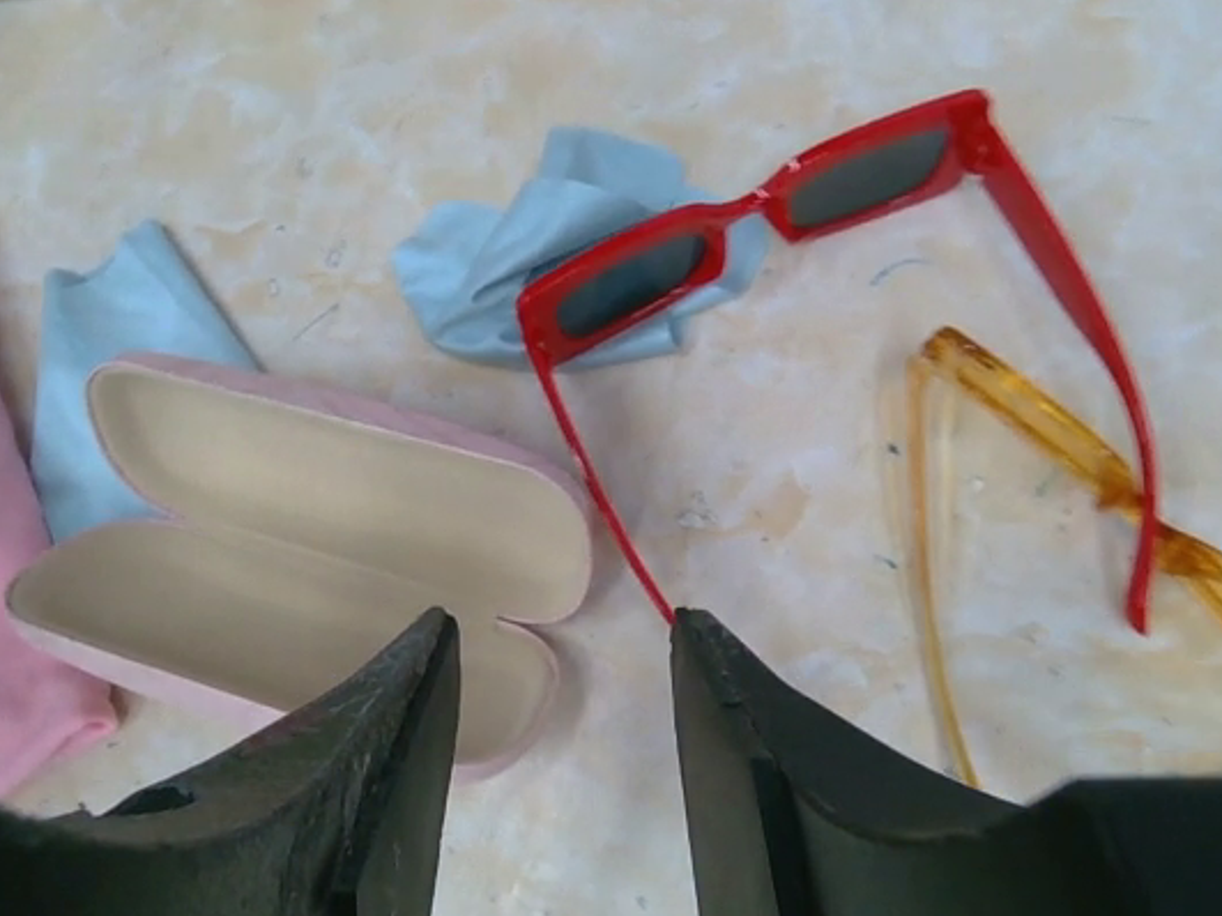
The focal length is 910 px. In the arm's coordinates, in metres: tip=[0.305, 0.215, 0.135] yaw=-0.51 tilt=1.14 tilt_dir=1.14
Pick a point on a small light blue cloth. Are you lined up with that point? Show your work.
Small light blue cloth: pixel (463, 265)
Going straight down, the gripper lands at: (640, 679)
Offset right in the picture ≈ -0.056 m
Offset up in the picture ≈ 0.133 m
Picture right, in the arm's axes = (cos(yaw), sin(yaw)) = (cos(-0.51), sin(-0.51)) = (0.873, -0.488)
Picture up, in the arm's axes = (-sin(yaw), cos(yaw)) = (0.488, 0.873)
Move = offset right × picture right + offset up × picture up = -0.056 × (0.873, -0.488) + 0.133 × (0.488, 0.873) = (0.016, 0.143) m
Goal = tip + move = (0.305, 0.215) + (0.016, 0.143) = (0.321, 0.358) m
Distance to move = √(0.016² + 0.143²) = 0.144 m
Lined up (within 0.02 m)? 0.144 ≥ 0.02, so no
